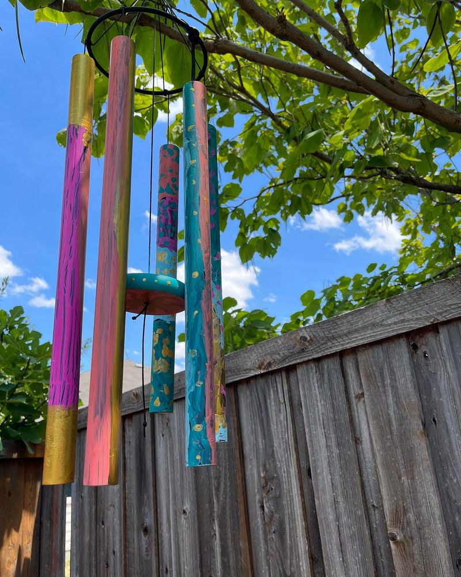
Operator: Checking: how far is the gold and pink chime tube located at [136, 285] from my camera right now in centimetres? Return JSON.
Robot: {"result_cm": 69.8}
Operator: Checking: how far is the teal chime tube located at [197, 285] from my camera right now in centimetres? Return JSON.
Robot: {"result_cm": 70.6}
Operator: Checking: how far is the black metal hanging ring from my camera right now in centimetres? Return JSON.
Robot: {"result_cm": 83.2}
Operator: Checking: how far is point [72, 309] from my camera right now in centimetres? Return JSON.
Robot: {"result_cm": 68.9}
